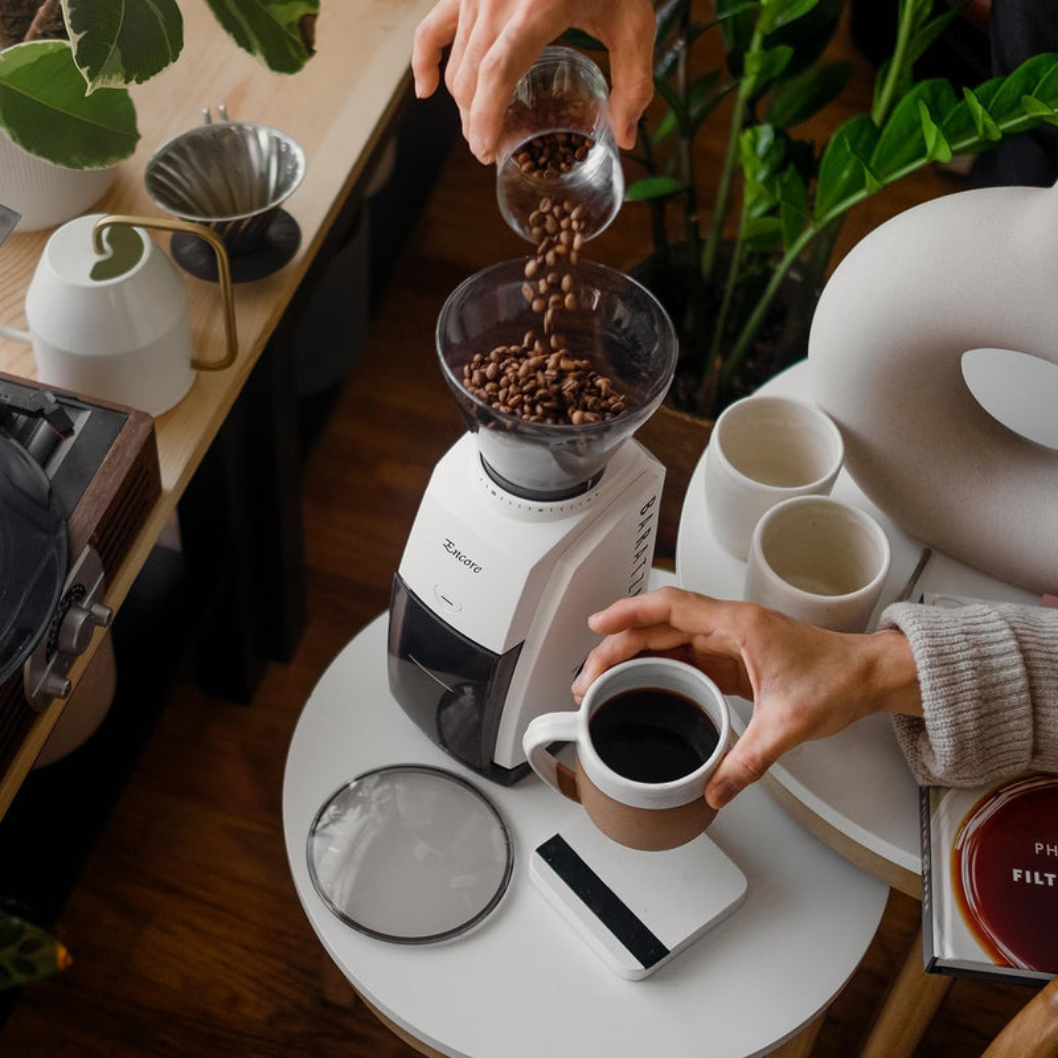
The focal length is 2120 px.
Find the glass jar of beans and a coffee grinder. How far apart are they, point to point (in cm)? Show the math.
Glass jar of beans: pixel (560, 146), depth ~ 128.4 cm
Coffee grinder: pixel (524, 521), depth ~ 118.6 cm
Offset across the image ~ 22.9 cm
Depth offset = 128.4 - 118.6 = 9.8 cm
Distance = sqrt(offset across the image**2 + depth offset**2) = sqrt(22.9**2 + 9.8**2) = 24.9 cm
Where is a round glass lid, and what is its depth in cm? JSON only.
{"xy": [409, 854], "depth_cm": 125.4}
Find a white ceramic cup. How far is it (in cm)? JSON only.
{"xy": [626, 750], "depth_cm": 115.9}
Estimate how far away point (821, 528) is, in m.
1.272
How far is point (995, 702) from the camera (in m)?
1.151
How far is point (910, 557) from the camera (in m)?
1.339
